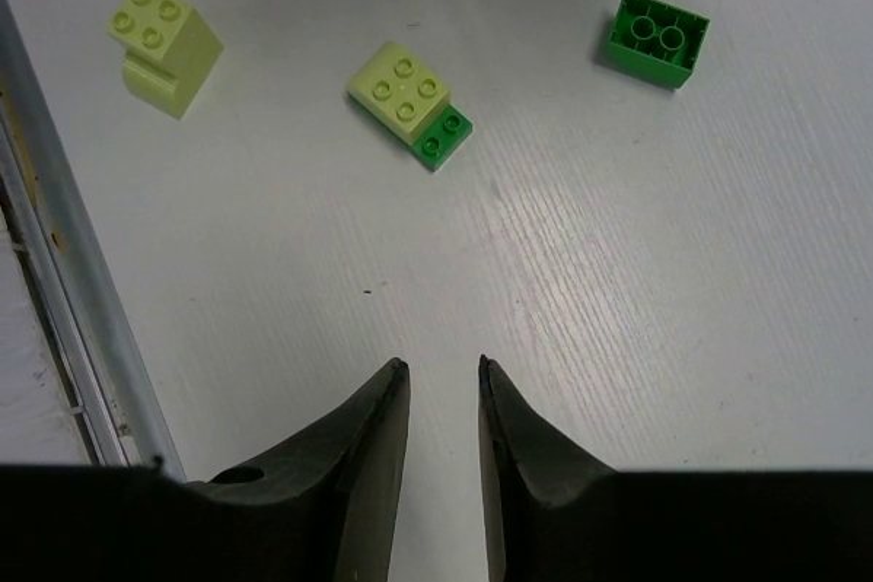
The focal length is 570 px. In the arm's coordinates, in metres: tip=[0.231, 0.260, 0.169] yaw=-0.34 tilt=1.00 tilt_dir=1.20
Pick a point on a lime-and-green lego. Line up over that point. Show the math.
Lime-and-green lego: pixel (172, 48)
Going straight down, the gripper lands at: (444, 372)
Error right in the picture ≈ -0.134 m
Error up in the picture ≈ 0.157 m
Picture right, in the arm's axes = (cos(yaw), sin(yaw)) = (cos(-0.34), sin(-0.34)) = (0.943, -0.333)
Picture up, in the arm's axes = (-sin(yaw), cos(yaw)) = (0.333, 0.943)
Move = error right × picture right + error up × picture up = -0.134 × (0.943, -0.333) + 0.157 × (0.333, 0.943) = (-0.074, 0.193) m
Target = tip + move = (0.231, 0.260) + (-0.074, 0.193) = (0.157, 0.453) m
Length of the move = √((-0.074)² + 0.193²) = 0.207 m
Already lined up (within 0.02 m)? 0.207 ≥ 0.02, so no
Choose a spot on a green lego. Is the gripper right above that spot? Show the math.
Green lego: pixel (656, 38)
Going straight down, the gripper lands at: (444, 372)
Error right in the picture ≈ 0.111 m
Error up in the picture ≈ 0.175 m
Picture right, in the arm's axes = (cos(yaw), sin(yaw)) = (cos(-0.34), sin(-0.34)) = (0.943, -0.333)
Picture up, in the arm's axes = (-sin(yaw), cos(yaw)) = (0.333, 0.943)
Move = error right × picture right + error up × picture up = 0.111 × (0.943, -0.333) + 0.175 × (0.333, 0.943) = (0.163, 0.128) m
Target = tip + move = (0.231, 0.260) + (0.163, 0.128) = (0.394, 0.388) m
Length of the move = √(0.163² + 0.128²) = 0.207 m
Lined up (within 0.02 m)? 0.207 ≥ 0.02, so no
